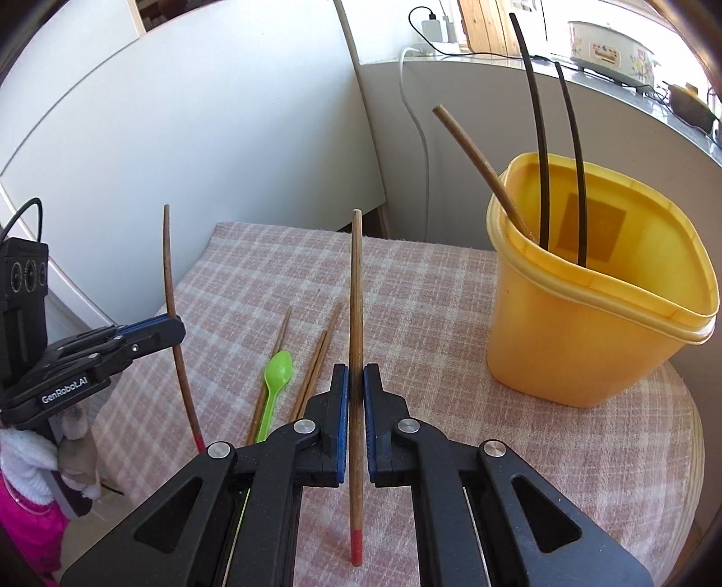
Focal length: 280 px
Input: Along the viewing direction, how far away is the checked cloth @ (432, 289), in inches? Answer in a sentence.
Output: Seen from the camera, the checked cloth @ (432, 289) lies at a depth of 10.0 inches.
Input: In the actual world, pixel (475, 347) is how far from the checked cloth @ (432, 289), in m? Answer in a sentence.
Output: Pixel (475, 347) and the checked cloth @ (432, 289) sit about 0.070 metres from each other.
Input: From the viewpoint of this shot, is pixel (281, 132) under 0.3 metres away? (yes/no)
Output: no
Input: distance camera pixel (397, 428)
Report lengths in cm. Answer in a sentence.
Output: The distance from the camera to pixel (397, 428) is 7.7 centimetres.
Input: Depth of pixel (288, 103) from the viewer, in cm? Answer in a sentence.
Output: The camera is separated from pixel (288, 103) by 35.1 centimetres.
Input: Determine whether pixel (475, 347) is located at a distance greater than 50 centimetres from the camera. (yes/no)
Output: no
